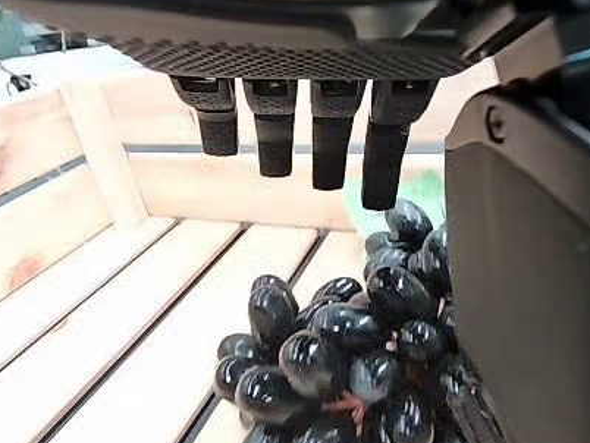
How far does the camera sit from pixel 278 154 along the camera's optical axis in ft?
0.50

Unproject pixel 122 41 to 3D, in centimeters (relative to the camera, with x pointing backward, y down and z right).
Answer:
(-6.6, -2.7, -2.6)

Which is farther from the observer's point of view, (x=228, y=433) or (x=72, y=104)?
(x=72, y=104)

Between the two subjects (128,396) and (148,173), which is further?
(148,173)

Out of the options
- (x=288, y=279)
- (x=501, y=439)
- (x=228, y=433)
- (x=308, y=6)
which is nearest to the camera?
(x=308, y=6)

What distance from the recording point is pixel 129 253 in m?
0.34

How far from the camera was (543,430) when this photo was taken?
78 mm

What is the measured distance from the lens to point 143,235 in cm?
36.0

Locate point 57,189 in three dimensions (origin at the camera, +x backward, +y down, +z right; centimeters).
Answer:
(-34.2, -2.5, -18.3)

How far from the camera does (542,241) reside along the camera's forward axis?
0.06 meters

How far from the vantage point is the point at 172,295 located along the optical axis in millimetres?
290

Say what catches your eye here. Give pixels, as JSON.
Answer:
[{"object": "black grapes", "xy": [336, 395]}]

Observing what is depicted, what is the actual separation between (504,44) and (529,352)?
0.05 metres

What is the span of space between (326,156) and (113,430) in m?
0.17

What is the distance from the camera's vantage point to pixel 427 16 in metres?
0.06

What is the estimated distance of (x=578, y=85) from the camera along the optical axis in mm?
60

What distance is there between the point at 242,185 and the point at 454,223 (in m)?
0.29

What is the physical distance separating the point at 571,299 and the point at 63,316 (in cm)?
30.3
